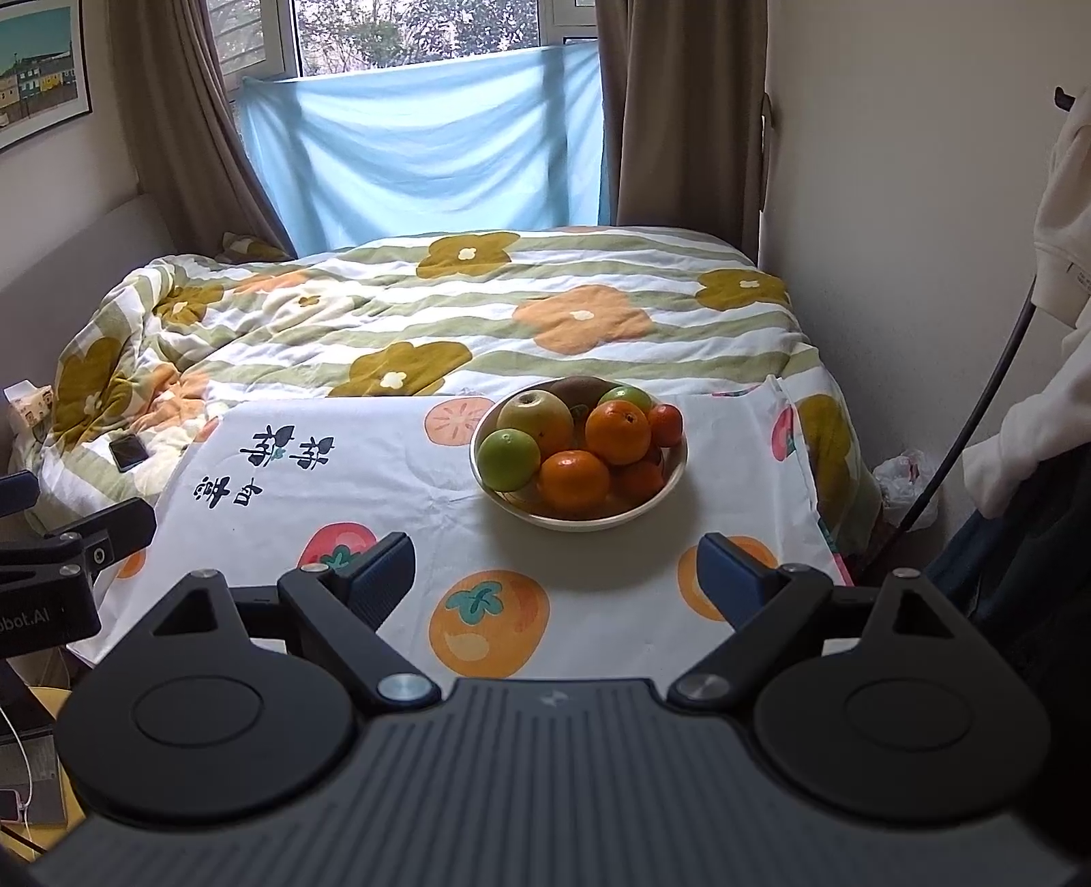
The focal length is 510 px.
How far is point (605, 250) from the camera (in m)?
1.293
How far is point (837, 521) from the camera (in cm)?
69.8
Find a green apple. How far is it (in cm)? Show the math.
Pixel: (509, 457)
Edge pixels: (479, 470), (538, 449)
Size in the image = sqrt((538 - 479)**2 + (470 - 449)**2) = 63 px
Actual size ~ 5.2 cm
Depth = focal length * actual size / size in the image = 510 * 5.2 / 63 = 42.1 cm
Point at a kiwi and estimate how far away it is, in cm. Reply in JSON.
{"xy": [581, 392], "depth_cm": 51.3}
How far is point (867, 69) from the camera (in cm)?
72.2
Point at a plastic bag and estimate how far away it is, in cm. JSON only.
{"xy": [903, 475], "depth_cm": 77.5}
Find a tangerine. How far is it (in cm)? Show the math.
Pixel: (619, 432)
Edge pixels: (584, 432), (650, 432)
Size in the image = 650 - 584 = 66 px
Actual size ~ 5.7 cm
Depth = focal length * actual size / size in the image = 510 * 5.7 / 66 = 44.0 cm
